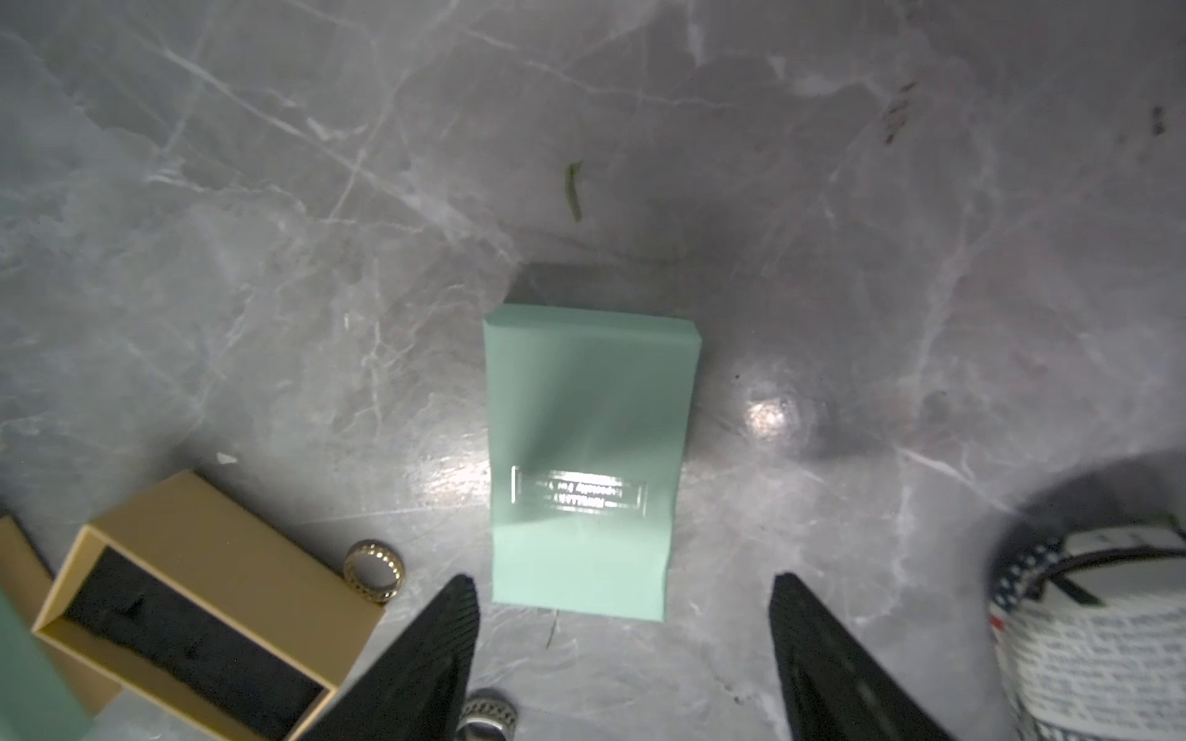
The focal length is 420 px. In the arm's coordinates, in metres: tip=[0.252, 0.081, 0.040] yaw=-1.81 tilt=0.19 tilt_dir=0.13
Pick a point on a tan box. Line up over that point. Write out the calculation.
Tan box: pixel (244, 577)
Spot straight below the gripper: (617, 547)
Offset right in the picture ≈ -0.110 m
Offset up in the picture ≈ -0.018 m
Picture right, in the arm's axes = (cos(yaw), sin(yaw)) = (cos(-1.81), sin(-1.81)) = (-0.237, -0.972)
Picture up, in the arm's axes = (-sin(yaw), cos(yaw)) = (0.972, -0.237)
Move = offset right × picture right + offset up × picture up = -0.110 × (-0.237, -0.972) + (-0.018) × (0.972, -0.237) = (0.009, 0.111) m
Target = tip + move = (0.252, 0.081) + (0.009, 0.111) = (0.261, 0.192) m
Distance to move = √(0.009² + 0.111²) = 0.111 m
Already lined up (within 0.02 m)? 0.111 ≥ 0.02, so no
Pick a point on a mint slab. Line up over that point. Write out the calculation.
Mint slab: pixel (590, 376)
Spot straight below the gripper: (617, 547)
Offset right in the picture ≈ -0.007 m
Offset up in the picture ≈ 0.045 m
Picture right, in the arm's axes = (cos(yaw), sin(yaw)) = (cos(-1.81), sin(-1.81)) = (-0.237, -0.972)
Picture up, in the arm's axes = (-sin(yaw), cos(yaw)) = (0.972, -0.237)
Move = offset right × picture right + offset up × picture up = -0.007 × (-0.237, -0.972) + 0.045 × (0.972, -0.237) = (0.045, -0.004) m
Target = tip + move = (0.252, 0.081) + (0.045, -0.004) = (0.297, 0.077) m
Distance to move = √(0.045² + (-0.004)²) = 0.045 m
Already lined up (within 0.02 m)? 0.045 ≥ 0.02, so no
